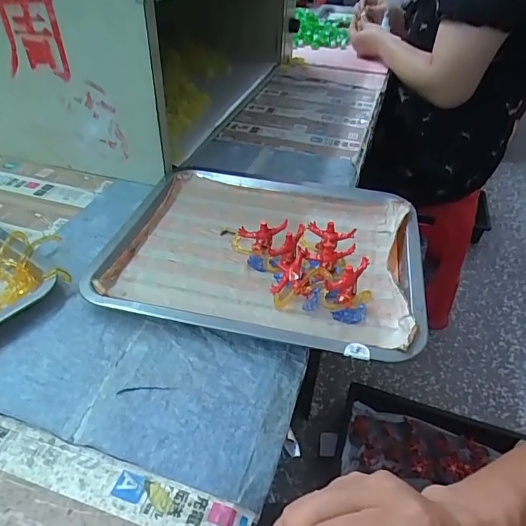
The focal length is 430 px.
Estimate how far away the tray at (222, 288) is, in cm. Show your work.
Endpoints: (92, 262), (428, 330)
Actual size ≈ 36.0 cm
Size in pixels = √((428 − 92)² + (330 − 262)²) = 343 px
Depth = focal length × actual size ÷ size in pixels = 430 × 36.0 ÷ 343 = 45.1 cm
